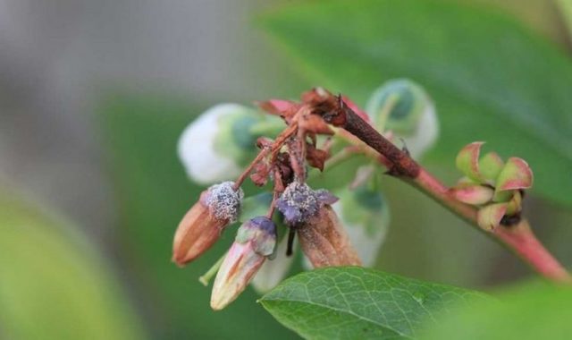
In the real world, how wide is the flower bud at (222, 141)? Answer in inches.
approximately 0.3in
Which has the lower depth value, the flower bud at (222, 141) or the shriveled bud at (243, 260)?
the shriveled bud
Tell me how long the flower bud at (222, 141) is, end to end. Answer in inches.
approximately 0.4in
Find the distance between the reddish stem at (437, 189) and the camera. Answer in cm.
approximately 13.9cm
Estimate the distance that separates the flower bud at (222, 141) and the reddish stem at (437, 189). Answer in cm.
approximately 3.3cm
